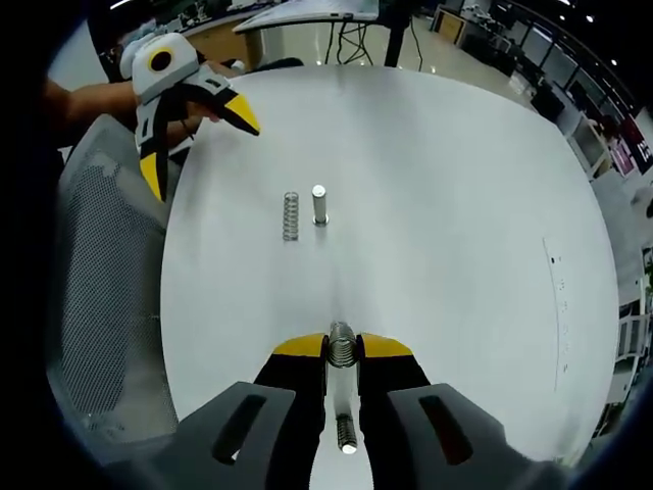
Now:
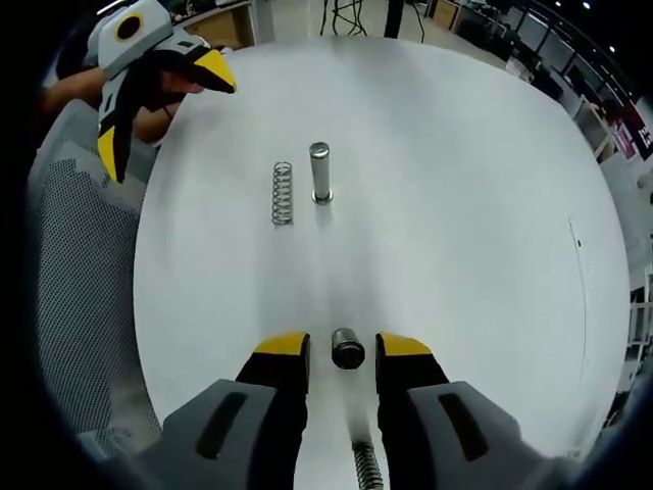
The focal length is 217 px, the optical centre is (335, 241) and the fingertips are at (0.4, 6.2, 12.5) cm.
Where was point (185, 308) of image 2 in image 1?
[208, 308]
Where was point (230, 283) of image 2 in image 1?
[247, 286]
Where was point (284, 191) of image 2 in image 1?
[292, 214]
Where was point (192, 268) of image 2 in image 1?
[216, 273]
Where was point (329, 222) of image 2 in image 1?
[326, 241]
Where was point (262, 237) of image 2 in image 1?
[273, 250]
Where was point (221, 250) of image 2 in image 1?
[241, 259]
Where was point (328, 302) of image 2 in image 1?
[323, 309]
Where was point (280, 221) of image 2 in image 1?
[288, 238]
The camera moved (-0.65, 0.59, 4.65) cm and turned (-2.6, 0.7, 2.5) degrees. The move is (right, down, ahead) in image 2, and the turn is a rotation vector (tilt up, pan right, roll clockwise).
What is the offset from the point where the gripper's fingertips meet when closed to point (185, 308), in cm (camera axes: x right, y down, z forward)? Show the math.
Match in image 1: (208, 308)
Lens distortion: too large to triangulate
Estimated depth ~ 14.1 cm
Right of the camera ~ -12.4 cm
Down from the camera ~ 5.6 cm
Offset = (right, down, depth) - fingertips = (-12.4, 5.6, 14.1) - (0.4, 6.2, 12.5) = (-12.8, -0.6, 1.6) cm
Between the fingers? no
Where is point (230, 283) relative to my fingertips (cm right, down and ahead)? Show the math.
Match in image 1: (247, 286)
Lens distortion: too large to triangulate
Estimated depth ~ 15.0 cm
Right of the camera ~ -8.0 cm
Down from the camera ~ 3.2 cm
Offset = (right, down, depth) - fingertips = (-8.0, 3.2, 15.0) - (0.4, 6.2, 12.5) = (-8.4, -3.0, 2.5) cm
Between the fingers? no
